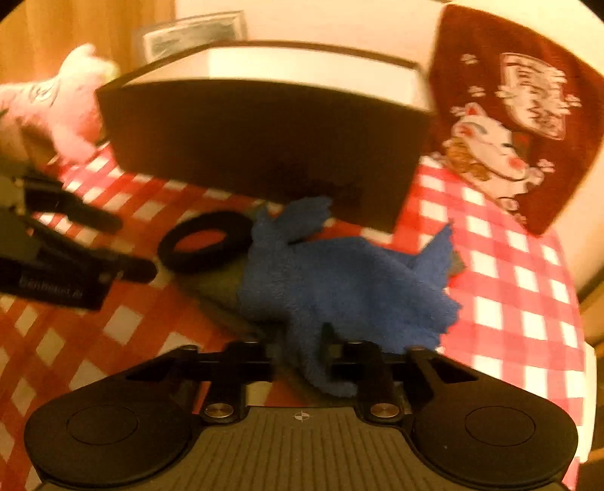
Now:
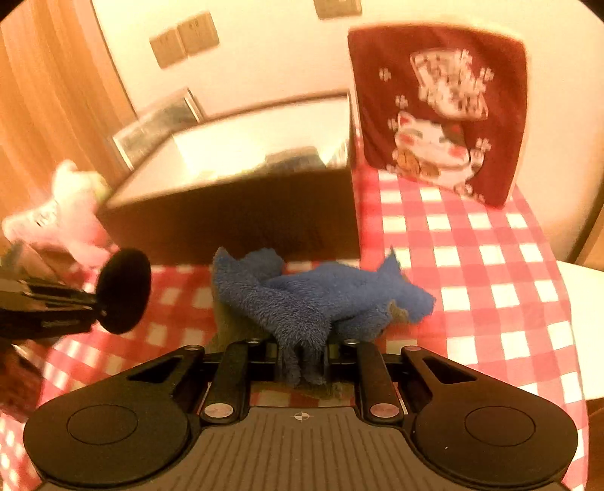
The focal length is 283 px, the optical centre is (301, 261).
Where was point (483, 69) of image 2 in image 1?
[572, 95]
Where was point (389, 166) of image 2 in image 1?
[436, 153]
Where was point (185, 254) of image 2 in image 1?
[184, 167]
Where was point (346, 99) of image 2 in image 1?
[412, 70]
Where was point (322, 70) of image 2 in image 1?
[390, 40]
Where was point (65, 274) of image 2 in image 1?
[43, 166]
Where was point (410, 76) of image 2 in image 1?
[495, 72]
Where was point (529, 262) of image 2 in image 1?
[557, 300]
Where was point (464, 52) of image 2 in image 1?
[560, 72]
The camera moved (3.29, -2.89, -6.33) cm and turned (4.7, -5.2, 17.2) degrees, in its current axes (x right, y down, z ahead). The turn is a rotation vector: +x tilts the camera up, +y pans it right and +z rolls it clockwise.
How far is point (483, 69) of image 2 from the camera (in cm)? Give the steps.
Same point in image 1: (572, 95)
Lens distortion: too large to triangulate
Depth by eye ~ 19.5 cm
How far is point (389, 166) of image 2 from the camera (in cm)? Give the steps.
Same point in image 1: (436, 153)
Lens distortion: too large to triangulate
Depth by eye ~ 38.8 cm
